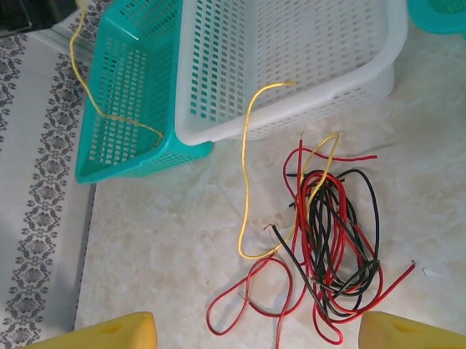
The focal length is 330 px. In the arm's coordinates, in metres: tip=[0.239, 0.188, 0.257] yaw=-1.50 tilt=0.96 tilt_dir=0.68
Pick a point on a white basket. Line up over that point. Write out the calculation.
White basket: at (240, 75)
Spot straight below the gripper: (440, 307)
Error right in the picture ≈ -0.203 m
Error up in the picture ≈ 0.311 m
Picture right, in the arm's axes = (cos(yaw), sin(yaw)) = (cos(-1.50), sin(-1.50)) = (0.071, -0.997)
Picture up, in the arm's axes = (-sin(yaw), cos(yaw)) = (0.997, 0.071)
Move = error right · picture right + error up · picture up = -0.203 · (0.071, -0.997) + 0.311 · (0.997, 0.071) = (0.296, 0.224) m
Goal = tip + move = (0.239, 0.188) + (0.296, 0.224) = (0.535, 0.412) m
Distance to move = √(0.296² + 0.224²) = 0.371 m
Lined up before the move (within 0.02 m)? 0.371 ≥ 0.02, so no
